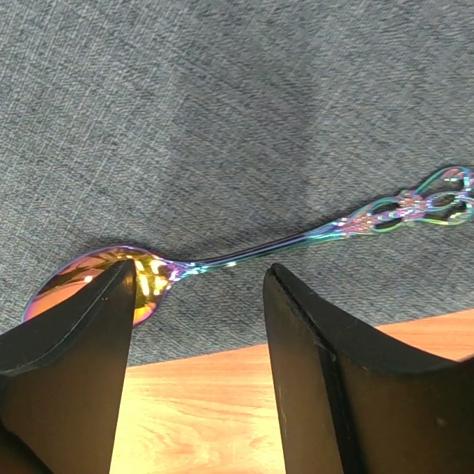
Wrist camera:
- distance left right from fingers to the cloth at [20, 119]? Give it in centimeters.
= 5.9 left
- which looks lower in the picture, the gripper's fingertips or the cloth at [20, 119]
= the gripper's fingertips
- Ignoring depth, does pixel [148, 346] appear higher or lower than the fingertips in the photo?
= lower
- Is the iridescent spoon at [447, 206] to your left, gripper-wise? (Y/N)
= N
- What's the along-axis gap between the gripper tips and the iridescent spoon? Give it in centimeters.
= 1.9
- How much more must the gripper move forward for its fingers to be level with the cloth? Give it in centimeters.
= 3.9
